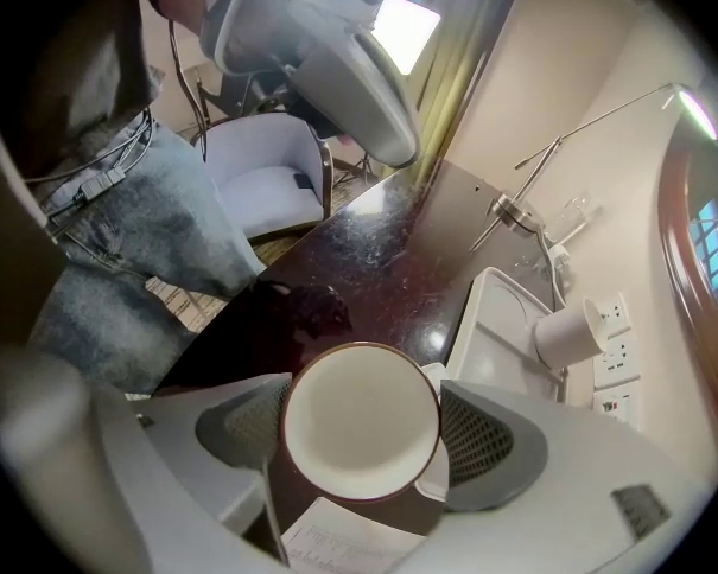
Input: Is point (437, 193) further back in the scene than the white cup near (361, 422)? Write 1 for yes and 0 for no.
Output: 1
Input: Next, the distance between the white cup near (361, 422) and point (324, 303). In mm, please. Just the number.
Output: 143
Input: So how far away from us is point (490, 246) in this picture (mm)? Just the number.
Output: 326
Input: How far is point (449, 285) from me, looking through this camera (mm)? Just the number.
Output: 255
Input: Between point (324, 303) and point (436, 269), what's closest to the camera?
Output: point (324, 303)
Input: Work out how far point (411, 438) is from the camera's viewpoint. In mm, please. Just the number.
Output: 82
Input: Distance, point (470, 151) to point (436, 269) (mm)? Just the number.
Output: 1142
